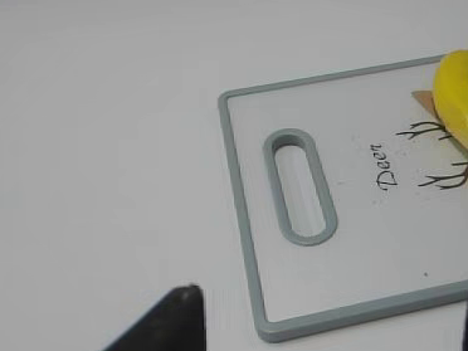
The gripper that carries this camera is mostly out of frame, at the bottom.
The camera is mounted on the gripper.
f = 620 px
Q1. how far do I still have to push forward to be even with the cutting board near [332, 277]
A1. 25.0 cm

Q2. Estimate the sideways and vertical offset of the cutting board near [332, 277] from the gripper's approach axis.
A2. right 0.2 cm / down 13.4 cm

